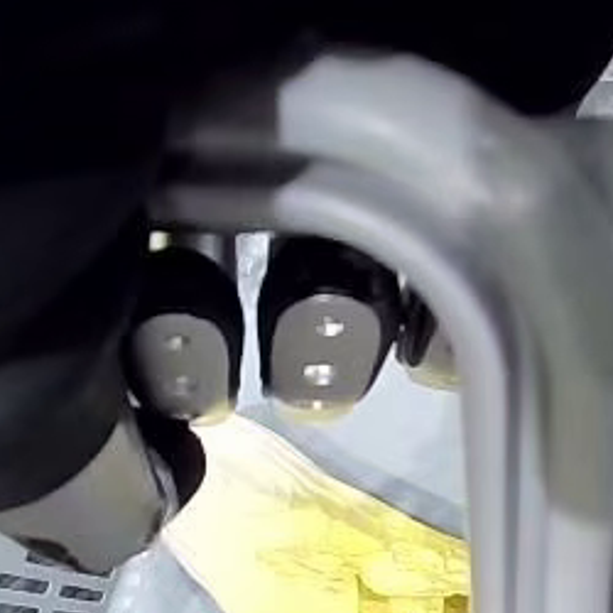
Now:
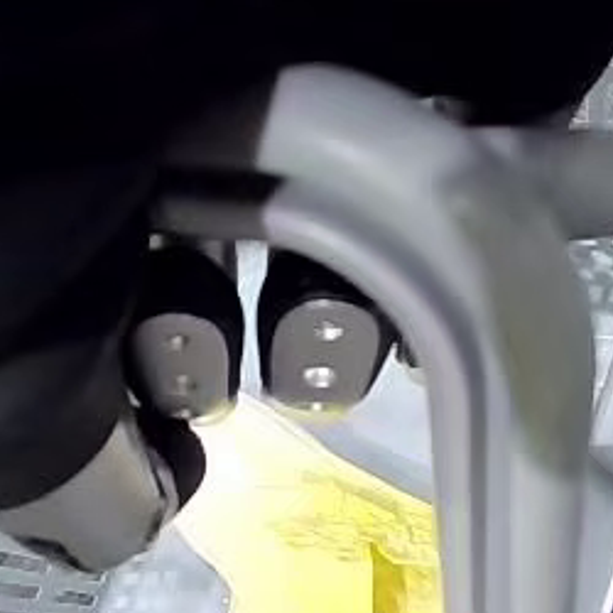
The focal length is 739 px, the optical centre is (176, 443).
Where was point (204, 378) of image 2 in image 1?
on the gripper
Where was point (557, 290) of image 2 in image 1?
moved
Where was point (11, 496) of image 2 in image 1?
on the gripper
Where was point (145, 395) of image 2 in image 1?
on the gripper
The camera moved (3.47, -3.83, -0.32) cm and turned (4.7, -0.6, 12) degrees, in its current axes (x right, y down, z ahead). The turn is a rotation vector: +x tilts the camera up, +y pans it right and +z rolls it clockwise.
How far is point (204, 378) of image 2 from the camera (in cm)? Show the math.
Match in image 1: it moves with the camera, so can't triangulate
Depth by eye ≈ 9.4 cm
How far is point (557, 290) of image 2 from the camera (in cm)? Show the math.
Match in image 1: it moved, so can't triangulate
Depth by eye ≈ 5.9 cm
